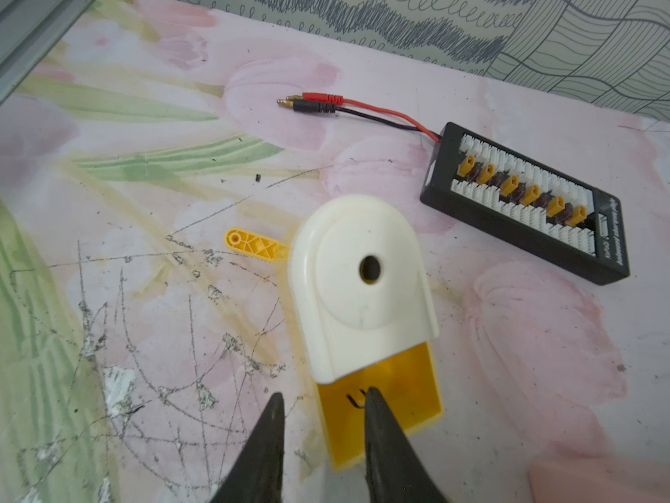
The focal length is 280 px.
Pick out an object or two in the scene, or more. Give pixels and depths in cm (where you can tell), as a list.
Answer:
- pencil sharpener (361, 283): 8.7 cm
- black connector board (528, 200): 20.7 cm
- tray (419, 392)

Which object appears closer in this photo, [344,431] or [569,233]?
[344,431]

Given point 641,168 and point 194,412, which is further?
point 641,168

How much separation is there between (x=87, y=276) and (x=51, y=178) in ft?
0.23

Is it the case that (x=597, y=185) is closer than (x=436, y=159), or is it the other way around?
(x=436, y=159)

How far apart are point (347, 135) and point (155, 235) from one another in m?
0.15

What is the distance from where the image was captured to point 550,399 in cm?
17.0

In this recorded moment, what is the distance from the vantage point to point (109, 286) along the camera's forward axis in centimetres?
14.5

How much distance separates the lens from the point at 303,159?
0.20 metres

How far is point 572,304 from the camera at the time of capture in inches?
7.90

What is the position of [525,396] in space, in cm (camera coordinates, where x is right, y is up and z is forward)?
(10.8, -7.7, 16.8)

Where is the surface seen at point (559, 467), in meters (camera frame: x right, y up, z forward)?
(0.104, -0.094, 0.139)

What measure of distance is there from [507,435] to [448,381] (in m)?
0.04

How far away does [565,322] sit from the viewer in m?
0.19

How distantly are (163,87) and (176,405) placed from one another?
207mm

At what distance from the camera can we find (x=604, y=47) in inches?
11.92

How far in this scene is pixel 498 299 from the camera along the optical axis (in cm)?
19.0

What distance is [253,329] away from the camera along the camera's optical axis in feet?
0.50
